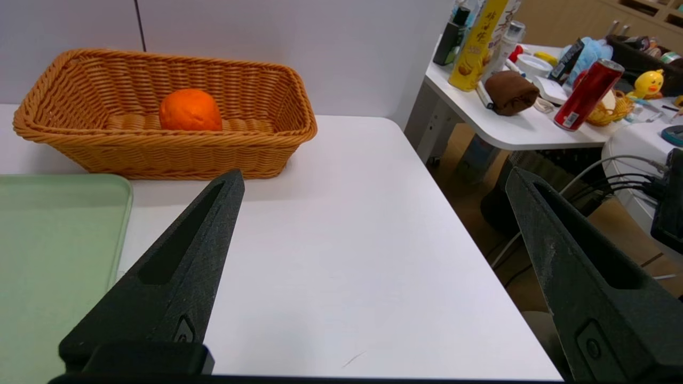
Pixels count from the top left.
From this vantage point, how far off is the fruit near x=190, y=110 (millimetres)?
approximately 397 mm

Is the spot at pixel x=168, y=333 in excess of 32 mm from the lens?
yes

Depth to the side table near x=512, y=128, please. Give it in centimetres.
approximately 70.9 cm

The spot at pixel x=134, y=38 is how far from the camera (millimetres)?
approximately 448 mm

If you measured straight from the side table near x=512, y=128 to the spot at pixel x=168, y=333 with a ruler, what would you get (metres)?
approximately 0.763 m

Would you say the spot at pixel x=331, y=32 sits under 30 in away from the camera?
yes

